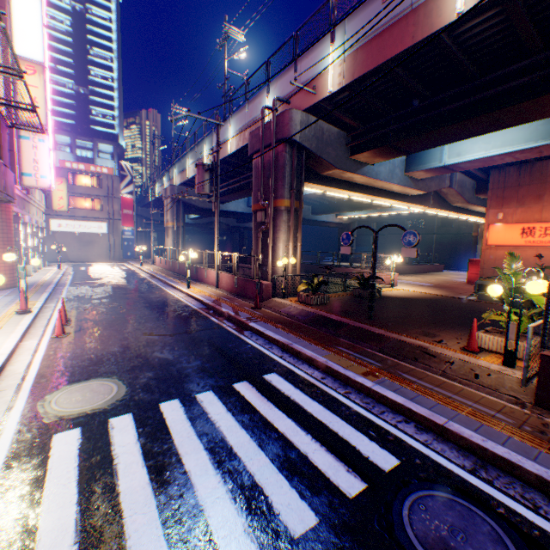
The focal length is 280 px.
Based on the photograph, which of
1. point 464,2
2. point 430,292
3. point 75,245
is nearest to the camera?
point 464,2

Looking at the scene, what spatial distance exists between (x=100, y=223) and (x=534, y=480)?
44552mm

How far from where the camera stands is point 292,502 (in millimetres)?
3205

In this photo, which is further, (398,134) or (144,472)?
(398,134)

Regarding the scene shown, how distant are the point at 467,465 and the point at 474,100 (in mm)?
12048

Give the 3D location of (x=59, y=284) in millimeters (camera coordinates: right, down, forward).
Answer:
(-14176, 594, 18109)

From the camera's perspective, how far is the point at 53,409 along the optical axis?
480cm

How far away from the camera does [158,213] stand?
54.7 m

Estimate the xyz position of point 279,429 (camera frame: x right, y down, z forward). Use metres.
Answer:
(0.08, 2.51, 4.48)

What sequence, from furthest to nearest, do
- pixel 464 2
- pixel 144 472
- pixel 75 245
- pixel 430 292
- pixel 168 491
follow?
pixel 75 245, pixel 430 292, pixel 464 2, pixel 144 472, pixel 168 491

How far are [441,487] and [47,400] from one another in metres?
6.51

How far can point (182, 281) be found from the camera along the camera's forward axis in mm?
19797

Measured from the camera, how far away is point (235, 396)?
5.40m

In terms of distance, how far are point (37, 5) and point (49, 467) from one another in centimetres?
2343

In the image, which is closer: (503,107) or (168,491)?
(168,491)

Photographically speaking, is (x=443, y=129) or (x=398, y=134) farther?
(x=398, y=134)

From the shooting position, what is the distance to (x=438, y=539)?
2.85 meters

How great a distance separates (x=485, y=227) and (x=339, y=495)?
24.5 meters

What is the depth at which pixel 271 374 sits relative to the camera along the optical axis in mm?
6383

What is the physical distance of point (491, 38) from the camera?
28.8ft

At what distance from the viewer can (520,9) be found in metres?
7.38

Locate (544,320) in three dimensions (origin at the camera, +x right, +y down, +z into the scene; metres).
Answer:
(4.68, 0.80, 4.78)

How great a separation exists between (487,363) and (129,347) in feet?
29.6
